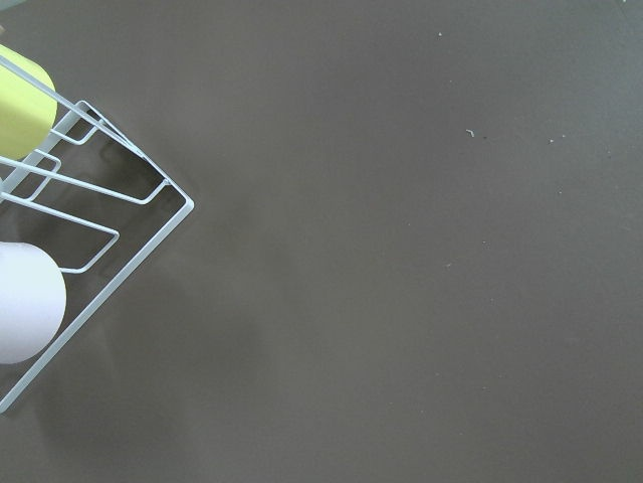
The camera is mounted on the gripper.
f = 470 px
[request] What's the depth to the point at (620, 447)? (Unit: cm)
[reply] 33.1
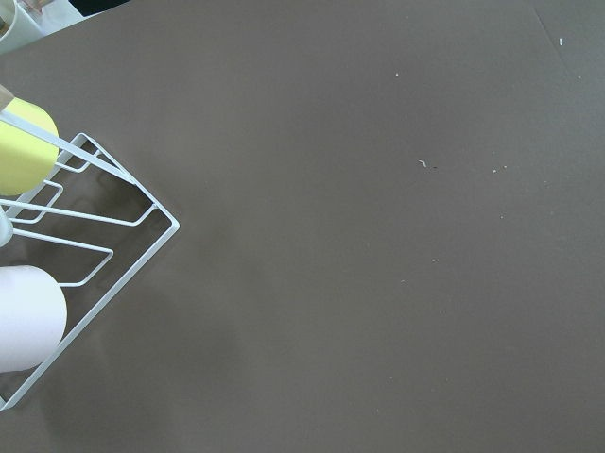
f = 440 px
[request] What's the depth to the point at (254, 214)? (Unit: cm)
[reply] 40.5
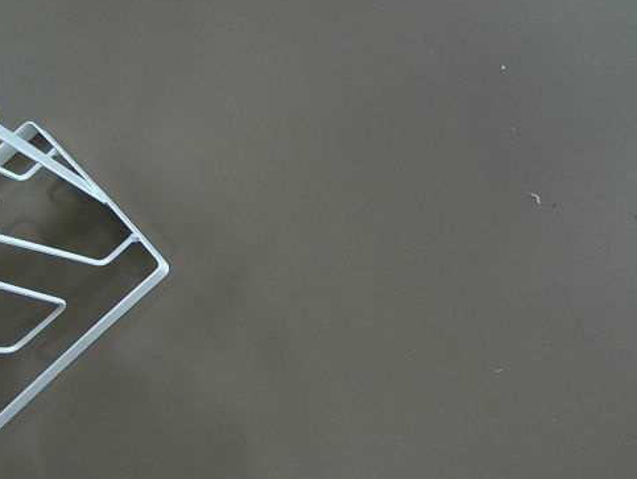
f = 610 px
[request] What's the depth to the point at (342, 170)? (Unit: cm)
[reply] 39.0
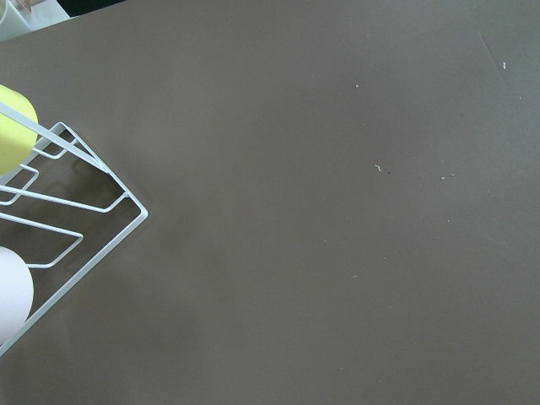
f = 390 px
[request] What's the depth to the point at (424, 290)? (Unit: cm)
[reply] 35.9
